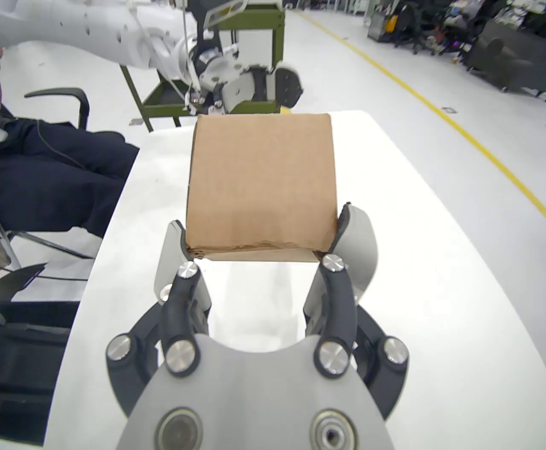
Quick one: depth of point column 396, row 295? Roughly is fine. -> It's about 26 cm away.
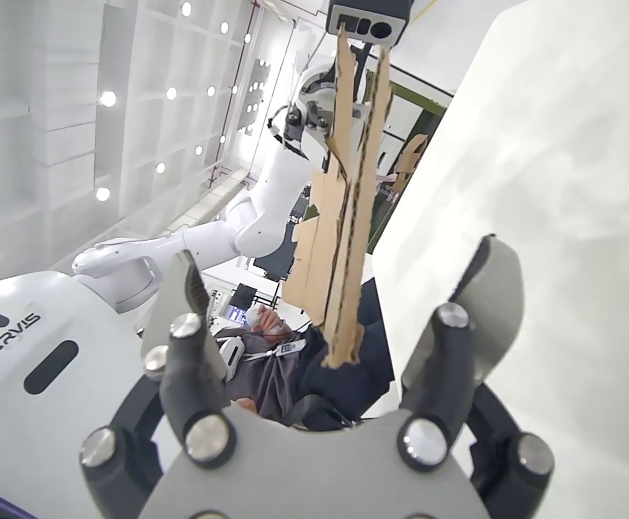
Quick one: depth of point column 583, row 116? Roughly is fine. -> It's about 25 cm away.
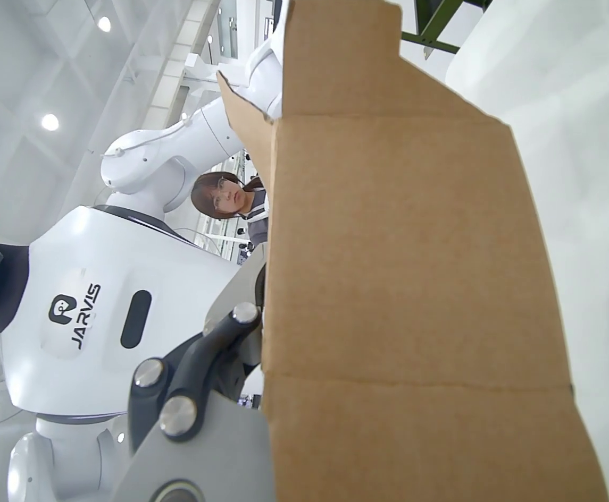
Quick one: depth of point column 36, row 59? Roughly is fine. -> It's about 276 cm away.
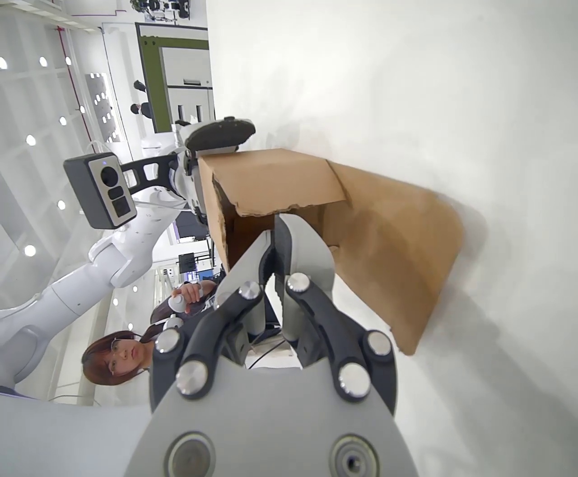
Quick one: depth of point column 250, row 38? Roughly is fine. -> It's about 23 cm away.
